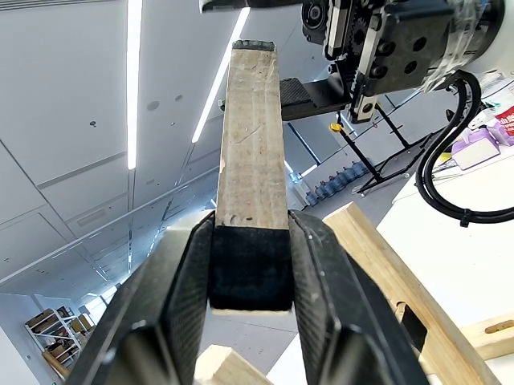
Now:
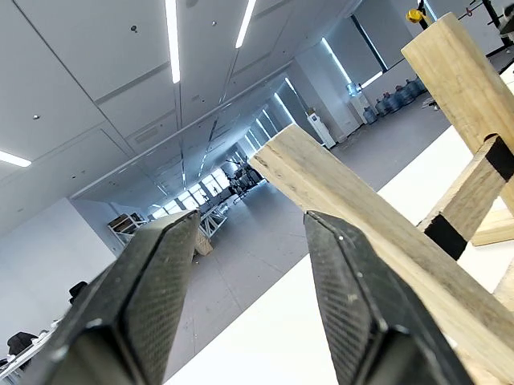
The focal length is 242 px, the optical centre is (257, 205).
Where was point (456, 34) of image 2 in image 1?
[359, 224]
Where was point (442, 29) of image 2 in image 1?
[348, 217]
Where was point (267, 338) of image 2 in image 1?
out of view
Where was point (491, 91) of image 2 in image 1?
[392, 269]
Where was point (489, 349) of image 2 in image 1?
out of view
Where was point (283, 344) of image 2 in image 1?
out of view
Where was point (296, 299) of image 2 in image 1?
out of view
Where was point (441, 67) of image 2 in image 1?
[352, 243]
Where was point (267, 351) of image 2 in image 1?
out of view
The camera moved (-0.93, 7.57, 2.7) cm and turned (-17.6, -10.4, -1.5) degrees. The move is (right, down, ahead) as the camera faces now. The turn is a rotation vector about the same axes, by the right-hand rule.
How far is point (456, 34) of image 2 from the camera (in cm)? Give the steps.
In image 1: (359, 224)
Lens distortion: small
With the camera's turn undone = (359, 224) rotated by (17.6, 10.4, 1.5) degrees = (420, 150)
Parallax in y = 150 - 34 = 116 px
Pixels from centre = 150 - 205 = -55 px
Depth = (focal length × move down - pixels from centre × move ahead) / parallax = (242 × 7.57 - (-55) × 2.7) / 116 = (1831.94 - (-148.5)) / 116 = 1980.44 / 116 = 17.1 cm
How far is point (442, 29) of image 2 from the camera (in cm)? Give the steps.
In image 1: (348, 217)
Lens distortion: small
With the camera's turn undone = (348, 217) rotated by (17.6, 10.4, 1.5) degrees = (408, 142)
Parallax in y = 142 - 29 = 113 px
Pixels from centre = 142 - 205 = -63 px
Depth = (focal length × move down - pixels from centre × move ahead) / parallax = (242 × 7.57 - (-63) × 2.7) / 113 = (1831.94 - (-170.1)) / 113 = 2002.04 / 113 = 17.7 cm
